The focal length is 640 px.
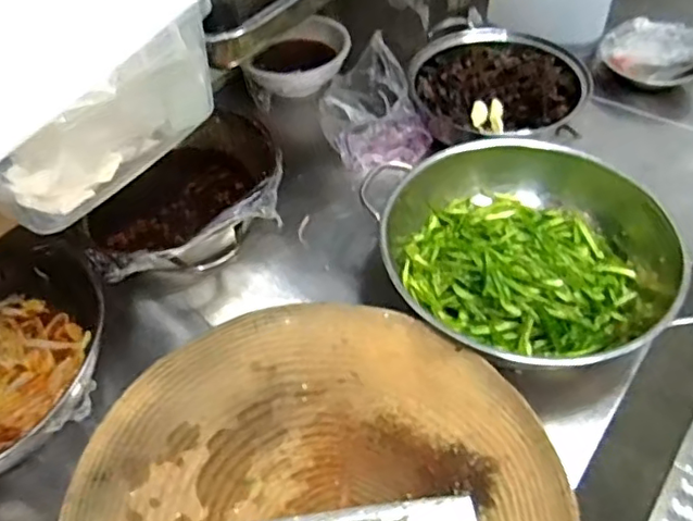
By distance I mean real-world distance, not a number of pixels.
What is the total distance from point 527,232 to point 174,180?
1.695 ft

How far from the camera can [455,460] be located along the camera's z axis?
0.615 metres

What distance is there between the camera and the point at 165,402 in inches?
25.74

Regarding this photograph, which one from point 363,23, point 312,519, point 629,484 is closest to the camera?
point 312,519

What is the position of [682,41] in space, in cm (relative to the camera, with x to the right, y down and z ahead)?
(54.1, -35.3, 107.5)

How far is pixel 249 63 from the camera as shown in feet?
3.570

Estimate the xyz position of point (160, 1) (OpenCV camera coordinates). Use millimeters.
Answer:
(-140, -194, 473)

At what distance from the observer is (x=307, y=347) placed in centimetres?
69.6

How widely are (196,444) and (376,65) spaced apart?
0.638 metres

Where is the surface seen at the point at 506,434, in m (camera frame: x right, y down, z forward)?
(0.154, 0.168, 0.628)

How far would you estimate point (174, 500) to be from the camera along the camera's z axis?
1.954 feet

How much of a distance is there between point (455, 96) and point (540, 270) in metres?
0.391

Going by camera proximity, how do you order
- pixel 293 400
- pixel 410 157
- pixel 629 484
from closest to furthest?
pixel 293 400 → pixel 410 157 → pixel 629 484

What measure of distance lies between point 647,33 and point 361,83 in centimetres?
47.0

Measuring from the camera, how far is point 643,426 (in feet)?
5.219

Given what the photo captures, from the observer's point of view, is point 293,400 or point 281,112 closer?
point 293,400

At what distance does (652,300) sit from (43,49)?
2.360 ft

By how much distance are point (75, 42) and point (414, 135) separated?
0.632 meters

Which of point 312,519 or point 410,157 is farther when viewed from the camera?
point 410,157

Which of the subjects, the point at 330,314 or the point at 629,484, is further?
the point at 629,484

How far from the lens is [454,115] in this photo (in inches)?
40.94

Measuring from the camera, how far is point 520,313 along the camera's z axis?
753 mm

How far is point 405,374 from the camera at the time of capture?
671 millimetres
